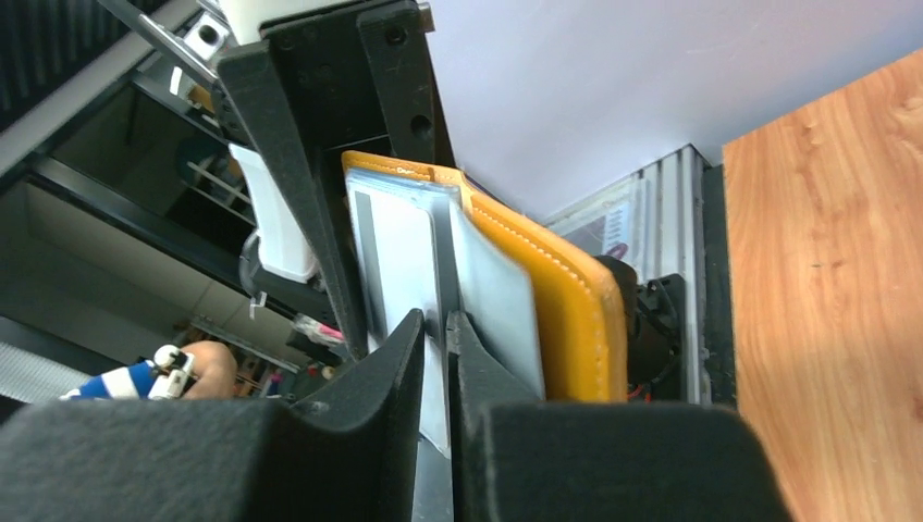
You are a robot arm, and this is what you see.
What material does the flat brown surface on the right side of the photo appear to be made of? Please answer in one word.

Wood

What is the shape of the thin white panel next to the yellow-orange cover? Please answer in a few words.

A long, narrow rectangle

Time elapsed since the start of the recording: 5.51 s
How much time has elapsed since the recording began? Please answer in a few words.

5.51 s

How far forward of the tool tip is the spot at (397,250), along the tool axis?

About 19 mm.

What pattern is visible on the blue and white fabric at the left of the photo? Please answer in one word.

Stripes

Under 110 mm from my fingertips to the yellow cover at (566,305)?

yes

